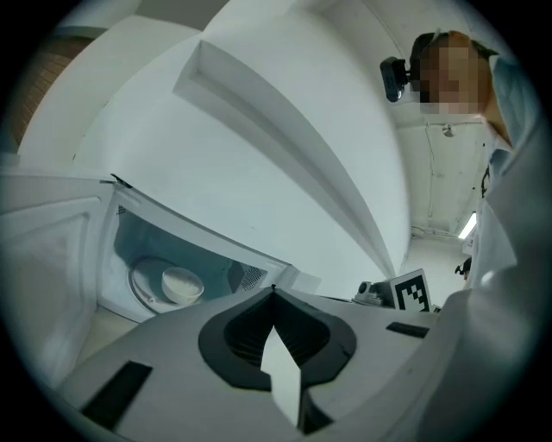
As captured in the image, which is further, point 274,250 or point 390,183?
point 390,183

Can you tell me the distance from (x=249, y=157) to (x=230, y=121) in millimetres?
159

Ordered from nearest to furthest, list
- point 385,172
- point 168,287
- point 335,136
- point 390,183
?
point 168,287, point 335,136, point 385,172, point 390,183

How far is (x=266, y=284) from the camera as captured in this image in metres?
0.25

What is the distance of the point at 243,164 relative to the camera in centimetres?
46.1

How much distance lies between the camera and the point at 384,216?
0.91 m

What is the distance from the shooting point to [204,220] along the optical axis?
0.42 m

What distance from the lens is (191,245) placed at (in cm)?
38.0

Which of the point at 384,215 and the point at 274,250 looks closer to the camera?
the point at 274,250

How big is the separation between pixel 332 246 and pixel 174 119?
1.04 metres

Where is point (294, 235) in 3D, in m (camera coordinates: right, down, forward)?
(0.095, 0.072, 0.645)

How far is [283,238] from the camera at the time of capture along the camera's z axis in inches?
24.14

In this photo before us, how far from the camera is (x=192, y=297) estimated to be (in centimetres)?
22.6

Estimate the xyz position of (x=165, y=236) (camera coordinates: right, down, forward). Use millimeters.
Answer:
(-345, 50, 334)

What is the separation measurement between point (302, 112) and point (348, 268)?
119.0cm

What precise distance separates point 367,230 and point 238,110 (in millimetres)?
1268

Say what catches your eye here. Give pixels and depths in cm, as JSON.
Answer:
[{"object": "white bowl", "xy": [181, 283], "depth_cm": 23.4}]

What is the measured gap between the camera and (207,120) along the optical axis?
0.36 meters
